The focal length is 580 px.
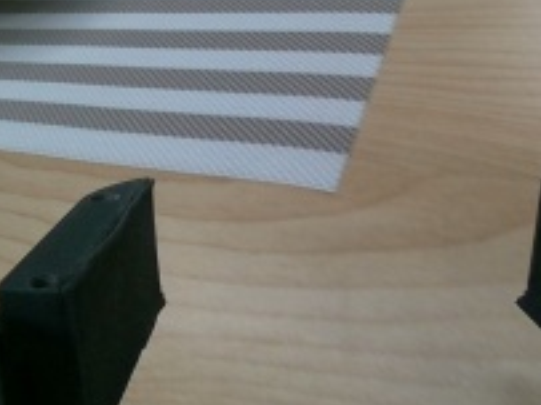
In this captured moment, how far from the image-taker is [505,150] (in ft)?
0.543

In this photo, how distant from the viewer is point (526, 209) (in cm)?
15.4

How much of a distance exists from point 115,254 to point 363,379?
0.084 meters

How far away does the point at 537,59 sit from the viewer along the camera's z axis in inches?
7.04

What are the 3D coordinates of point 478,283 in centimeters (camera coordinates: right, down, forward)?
(5.4, 2.1, 14.7)

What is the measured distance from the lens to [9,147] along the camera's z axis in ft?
0.757

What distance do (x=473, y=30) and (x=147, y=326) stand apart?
0.511 feet

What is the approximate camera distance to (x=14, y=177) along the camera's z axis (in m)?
0.221

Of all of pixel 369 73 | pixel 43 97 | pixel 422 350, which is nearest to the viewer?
pixel 422 350

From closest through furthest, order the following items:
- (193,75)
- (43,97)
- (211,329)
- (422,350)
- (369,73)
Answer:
(422,350) → (211,329) → (369,73) → (193,75) → (43,97)

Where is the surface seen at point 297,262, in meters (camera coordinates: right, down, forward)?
(0.008, 0.017, 0.167)

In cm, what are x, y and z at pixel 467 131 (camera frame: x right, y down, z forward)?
(6.0, -2.2, 17.3)

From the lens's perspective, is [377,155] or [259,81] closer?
[377,155]

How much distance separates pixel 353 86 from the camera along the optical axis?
0.642 ft

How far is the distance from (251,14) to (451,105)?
0.097m

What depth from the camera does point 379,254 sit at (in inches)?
6.30

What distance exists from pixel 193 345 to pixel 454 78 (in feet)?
0.381

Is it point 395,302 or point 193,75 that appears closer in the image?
point 395,302

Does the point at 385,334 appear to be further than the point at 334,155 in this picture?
No

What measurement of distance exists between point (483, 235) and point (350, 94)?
0.068m

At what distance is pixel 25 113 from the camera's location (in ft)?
0.789

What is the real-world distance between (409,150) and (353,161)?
1.7 cm

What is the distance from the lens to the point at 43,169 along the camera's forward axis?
8.61 inches
